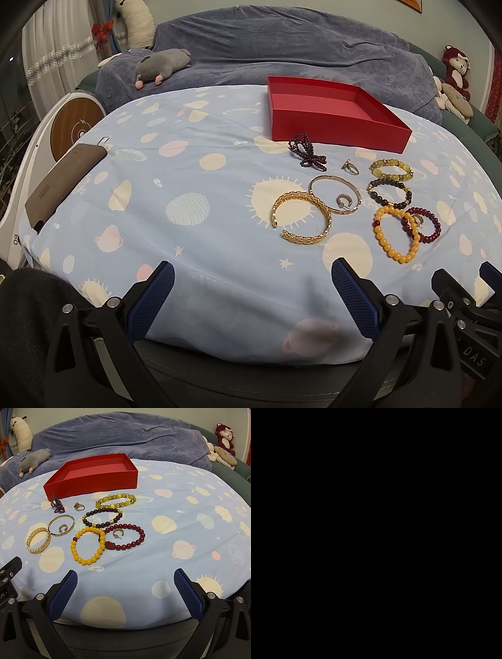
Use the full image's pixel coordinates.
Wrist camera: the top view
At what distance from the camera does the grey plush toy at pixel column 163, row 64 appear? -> 806 millimetres.
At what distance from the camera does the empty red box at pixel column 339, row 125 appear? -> 240 millimetres.
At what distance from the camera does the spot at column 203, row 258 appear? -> 157 millimetres.
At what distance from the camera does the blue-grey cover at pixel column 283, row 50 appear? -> 969 millimetres.
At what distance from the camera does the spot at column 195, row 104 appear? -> 400 millimetres.
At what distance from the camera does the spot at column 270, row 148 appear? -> 255 millimetres.
